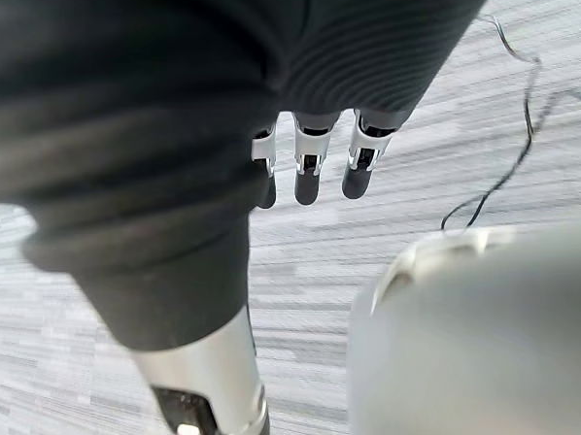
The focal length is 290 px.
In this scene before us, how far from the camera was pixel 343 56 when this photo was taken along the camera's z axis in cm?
7.0

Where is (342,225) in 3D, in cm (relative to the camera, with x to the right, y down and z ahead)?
(11.2, 1.8, 63.1)

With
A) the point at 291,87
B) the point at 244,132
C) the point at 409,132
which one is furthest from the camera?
the point at 409,132

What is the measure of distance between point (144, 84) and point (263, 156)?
0.103m

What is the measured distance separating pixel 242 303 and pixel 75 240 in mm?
38

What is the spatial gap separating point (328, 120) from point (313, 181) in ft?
0.212

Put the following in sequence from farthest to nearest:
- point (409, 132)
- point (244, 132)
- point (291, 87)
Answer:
point (409, 132)
point (291, 87)
point (244, 132)

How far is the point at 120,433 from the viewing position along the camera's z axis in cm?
75.1

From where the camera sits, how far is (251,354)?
0.076 meters

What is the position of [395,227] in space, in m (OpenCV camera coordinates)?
(0.207, 0.020, 0.579)

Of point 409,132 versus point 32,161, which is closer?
point 32,161

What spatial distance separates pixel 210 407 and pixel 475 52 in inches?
29.19

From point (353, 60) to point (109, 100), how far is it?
0.179 feet

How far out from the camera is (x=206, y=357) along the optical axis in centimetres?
6.5

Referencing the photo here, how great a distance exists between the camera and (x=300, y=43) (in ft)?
0.198

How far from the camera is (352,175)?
180mm

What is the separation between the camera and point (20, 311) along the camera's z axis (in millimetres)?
1055

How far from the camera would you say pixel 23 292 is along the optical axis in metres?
1.071

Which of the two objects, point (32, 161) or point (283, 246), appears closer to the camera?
point (32, 161)

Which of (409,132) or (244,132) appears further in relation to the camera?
(409,132)

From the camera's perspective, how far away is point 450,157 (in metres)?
0.565

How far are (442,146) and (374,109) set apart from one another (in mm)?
557

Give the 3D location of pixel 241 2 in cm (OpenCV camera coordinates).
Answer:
(-0.7, -3.2, 4.4)
